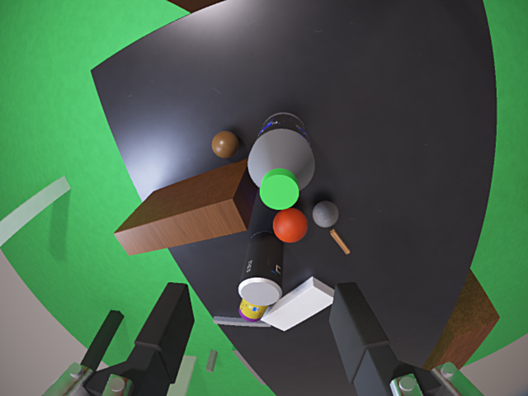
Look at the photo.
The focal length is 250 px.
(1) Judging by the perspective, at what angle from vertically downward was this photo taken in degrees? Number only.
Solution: 29
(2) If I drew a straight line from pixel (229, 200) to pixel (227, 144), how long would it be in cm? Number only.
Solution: 11
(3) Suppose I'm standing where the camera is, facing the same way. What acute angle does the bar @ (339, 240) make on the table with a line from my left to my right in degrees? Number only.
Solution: 51
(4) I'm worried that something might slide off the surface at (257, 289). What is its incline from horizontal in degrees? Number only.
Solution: 0
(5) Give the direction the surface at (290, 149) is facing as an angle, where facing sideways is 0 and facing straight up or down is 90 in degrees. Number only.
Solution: 28
